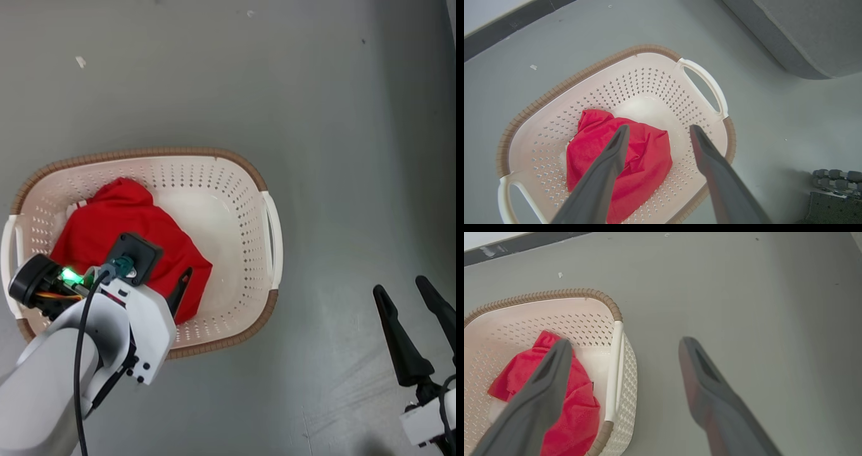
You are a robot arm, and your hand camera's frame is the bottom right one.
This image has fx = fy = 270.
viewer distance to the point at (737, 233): 52 cm
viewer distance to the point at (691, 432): 39 cm
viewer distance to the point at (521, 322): 40 cm
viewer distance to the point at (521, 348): 45 cm
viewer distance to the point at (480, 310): 36 cm
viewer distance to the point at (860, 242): 33 cm
